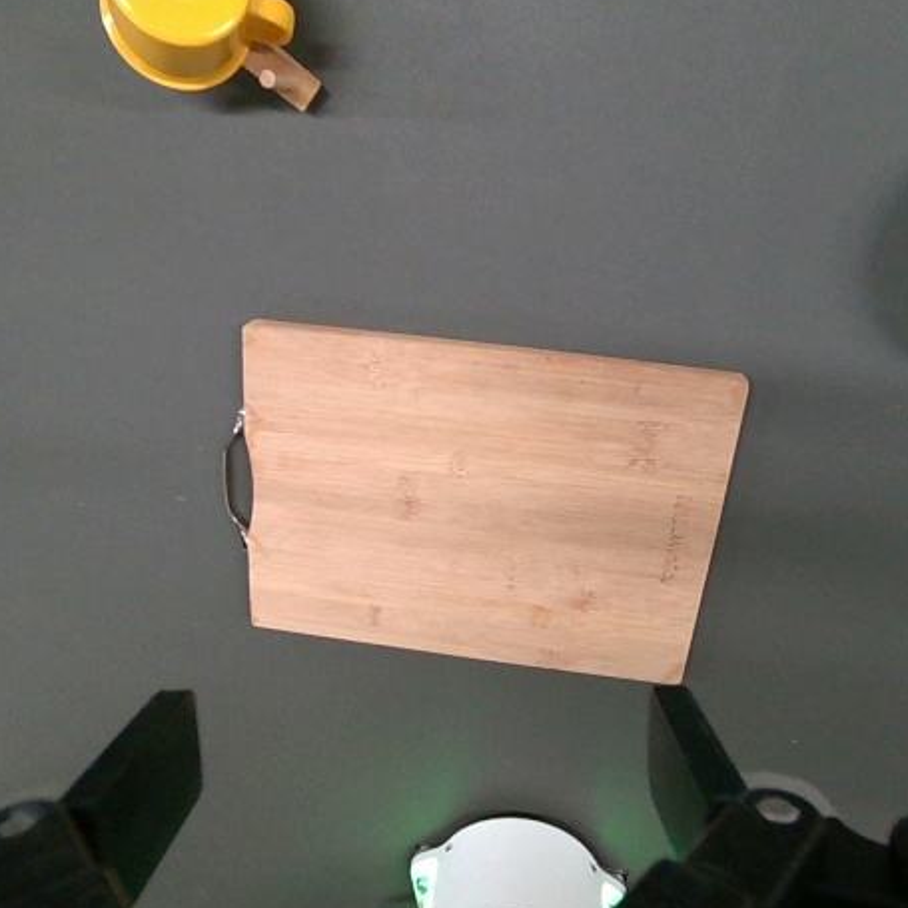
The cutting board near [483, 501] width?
32.5 cm.
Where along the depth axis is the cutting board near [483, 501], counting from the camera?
53.6 cm.
